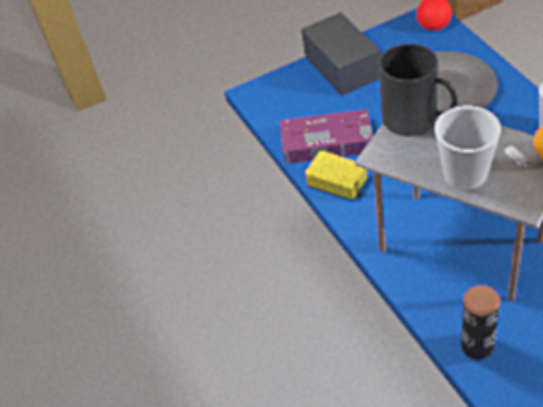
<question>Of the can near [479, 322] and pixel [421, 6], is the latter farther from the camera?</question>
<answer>Yes</answer>
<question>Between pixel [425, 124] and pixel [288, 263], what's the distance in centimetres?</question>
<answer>About 136 cm</answer>
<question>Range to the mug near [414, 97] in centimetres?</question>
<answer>About 127 cm</answer>
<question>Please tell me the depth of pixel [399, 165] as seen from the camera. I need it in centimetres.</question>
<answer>About 129 cm</answer>
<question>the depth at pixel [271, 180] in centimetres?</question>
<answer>About 287 cm</answer>
